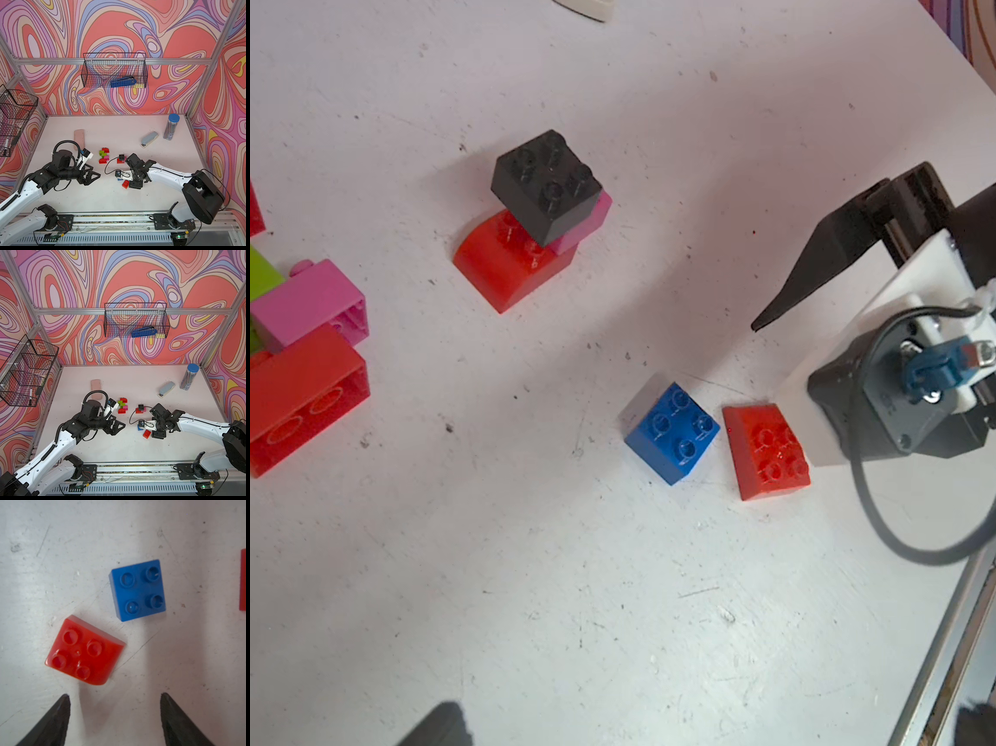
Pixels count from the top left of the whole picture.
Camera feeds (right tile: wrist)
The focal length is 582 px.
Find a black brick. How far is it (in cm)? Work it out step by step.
Pixel: (547, 184)
Edges: (512, 214), (578, 157)
Apparent size = sqrt((578 - 512)**2 + (214 - 157)**2) = 87 px
Actual size ~ 3.7 cm
Depth = focal length * actual size / apparent size = 582 * 3.7 / 87 = 24.8 cm
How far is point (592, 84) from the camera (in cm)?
34.5
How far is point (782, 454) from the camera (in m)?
0.295
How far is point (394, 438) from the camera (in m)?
0.235
